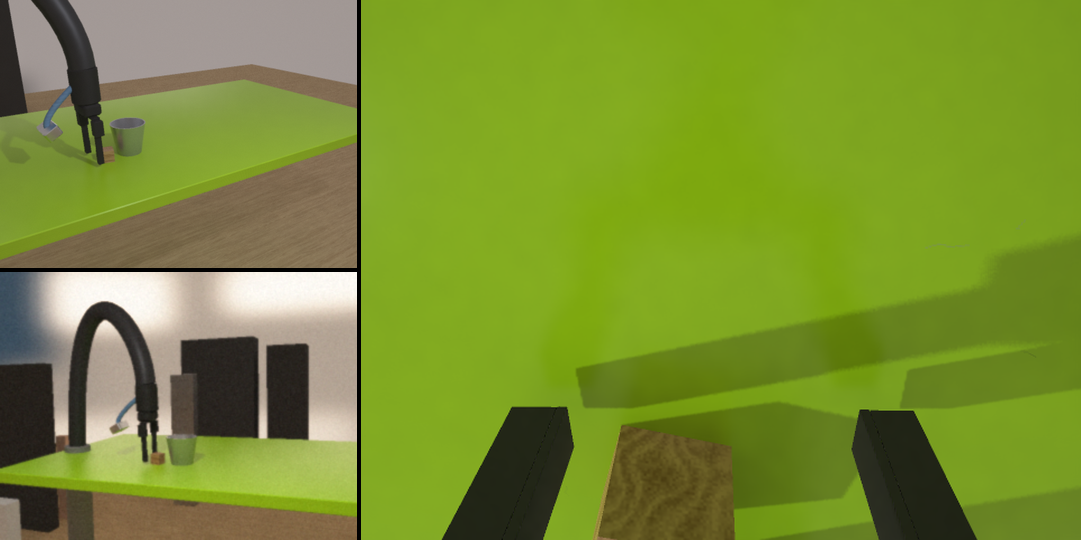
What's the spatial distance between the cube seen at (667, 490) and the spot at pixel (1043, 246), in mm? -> about 100 mm
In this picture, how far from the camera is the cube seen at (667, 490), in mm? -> about 114 mm
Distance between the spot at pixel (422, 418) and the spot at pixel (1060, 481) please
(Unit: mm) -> about 178 mm
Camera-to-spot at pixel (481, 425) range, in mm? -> about 126 mm
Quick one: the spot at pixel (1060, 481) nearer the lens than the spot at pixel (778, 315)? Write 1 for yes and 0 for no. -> 0
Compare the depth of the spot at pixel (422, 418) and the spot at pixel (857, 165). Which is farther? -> the spot at pixel (422, 418)
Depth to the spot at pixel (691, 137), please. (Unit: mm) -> about 90 mm
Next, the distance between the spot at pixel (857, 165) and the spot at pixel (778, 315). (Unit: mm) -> about 37 mm
